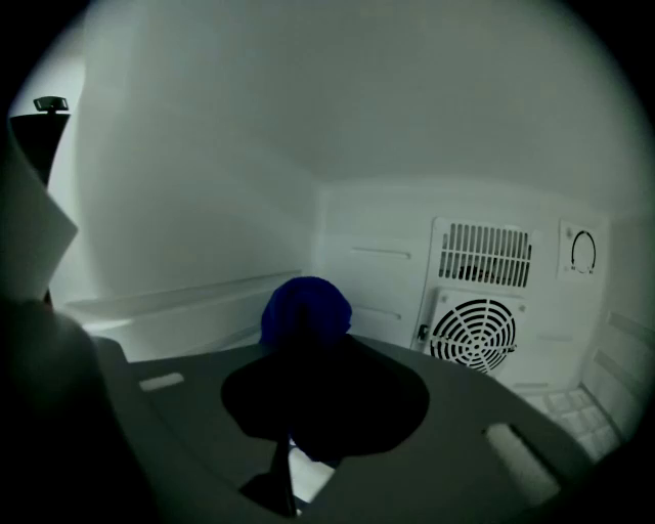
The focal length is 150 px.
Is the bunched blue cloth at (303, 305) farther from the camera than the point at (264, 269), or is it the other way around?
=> The point at (264, 269)
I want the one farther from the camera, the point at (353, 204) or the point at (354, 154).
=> The point at (353, 204)
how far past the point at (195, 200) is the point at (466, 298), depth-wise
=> 1.3 inches
